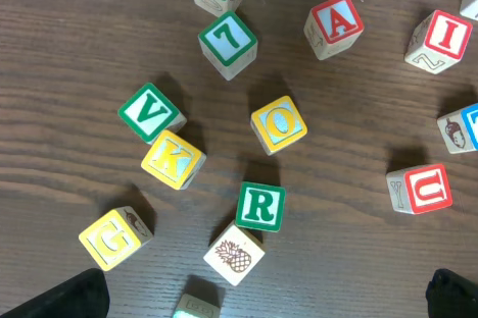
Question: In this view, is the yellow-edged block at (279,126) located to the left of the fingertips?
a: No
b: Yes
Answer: a

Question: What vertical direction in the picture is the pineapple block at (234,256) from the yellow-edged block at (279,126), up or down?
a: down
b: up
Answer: a

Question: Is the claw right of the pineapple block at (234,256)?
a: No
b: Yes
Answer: b

